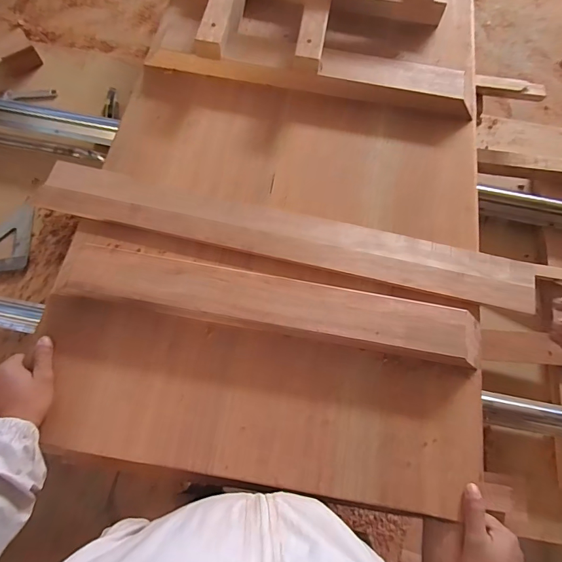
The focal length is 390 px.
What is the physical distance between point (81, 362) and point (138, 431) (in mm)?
124

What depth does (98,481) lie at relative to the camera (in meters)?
1.277

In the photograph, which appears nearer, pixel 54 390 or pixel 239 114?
pixel 54 390

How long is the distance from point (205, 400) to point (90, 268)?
24.0cm

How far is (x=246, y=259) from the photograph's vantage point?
609mm

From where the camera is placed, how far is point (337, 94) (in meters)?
0.704

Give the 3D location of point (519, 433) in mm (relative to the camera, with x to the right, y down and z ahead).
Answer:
(425, 271, 700)

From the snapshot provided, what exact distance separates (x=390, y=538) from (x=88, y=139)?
151.1 cm

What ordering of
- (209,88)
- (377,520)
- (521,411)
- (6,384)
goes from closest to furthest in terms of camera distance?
(6,384), (521,411), (209,88), (377,520)

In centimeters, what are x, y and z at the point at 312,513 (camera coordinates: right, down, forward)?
(3.3, 23.8, 40.3)

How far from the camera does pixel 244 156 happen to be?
0.691 m

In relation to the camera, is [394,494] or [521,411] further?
[521,411]

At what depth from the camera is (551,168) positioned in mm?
890

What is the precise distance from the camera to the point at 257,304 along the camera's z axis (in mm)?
551

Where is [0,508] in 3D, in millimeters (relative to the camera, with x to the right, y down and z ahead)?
(-291, 236, 407)

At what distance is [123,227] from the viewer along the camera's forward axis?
62.5 cm

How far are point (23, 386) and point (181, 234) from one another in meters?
0.292

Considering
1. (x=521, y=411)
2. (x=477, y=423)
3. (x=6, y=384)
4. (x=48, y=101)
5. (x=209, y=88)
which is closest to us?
(x=6, y=384)

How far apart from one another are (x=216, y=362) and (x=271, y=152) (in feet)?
1.235

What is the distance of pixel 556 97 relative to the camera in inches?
77.13

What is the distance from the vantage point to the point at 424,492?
1.675ft

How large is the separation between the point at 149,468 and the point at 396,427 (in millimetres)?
1107

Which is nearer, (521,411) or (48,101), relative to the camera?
(521,411)
